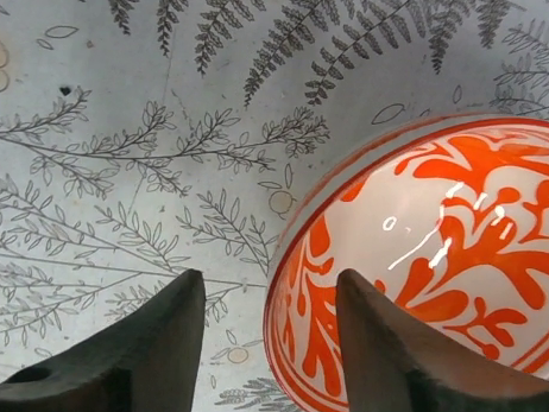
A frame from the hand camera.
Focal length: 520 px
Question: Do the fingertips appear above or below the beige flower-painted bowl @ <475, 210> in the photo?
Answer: below

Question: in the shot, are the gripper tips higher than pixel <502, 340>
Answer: yes

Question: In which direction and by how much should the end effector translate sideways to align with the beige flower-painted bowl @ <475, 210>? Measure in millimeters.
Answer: 75 to the right

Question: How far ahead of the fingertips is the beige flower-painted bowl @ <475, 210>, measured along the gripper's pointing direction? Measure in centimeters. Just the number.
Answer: 4.0

